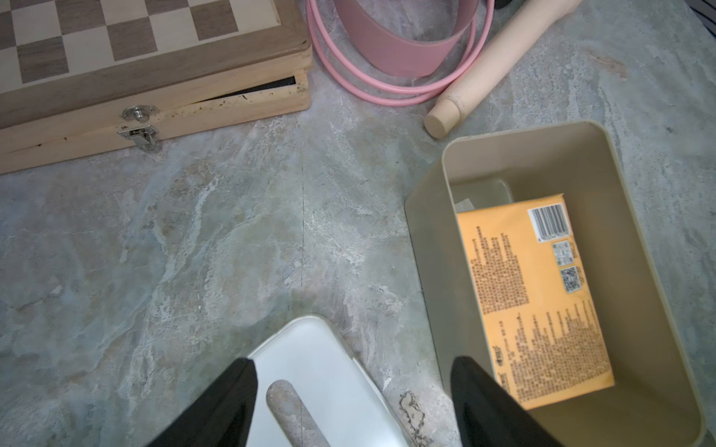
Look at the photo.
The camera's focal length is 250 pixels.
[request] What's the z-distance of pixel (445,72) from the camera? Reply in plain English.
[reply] Its depth is about 25.6 cm.
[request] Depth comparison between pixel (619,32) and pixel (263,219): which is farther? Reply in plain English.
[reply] I think pixel (619,32).
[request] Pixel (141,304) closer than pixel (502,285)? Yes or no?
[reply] no
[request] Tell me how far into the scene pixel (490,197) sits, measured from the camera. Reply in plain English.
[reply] About 24.1 cm.
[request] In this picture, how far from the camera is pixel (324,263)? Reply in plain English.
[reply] I'd say 22.1 cm.
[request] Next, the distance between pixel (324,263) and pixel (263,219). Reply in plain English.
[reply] About 6.6 cm.
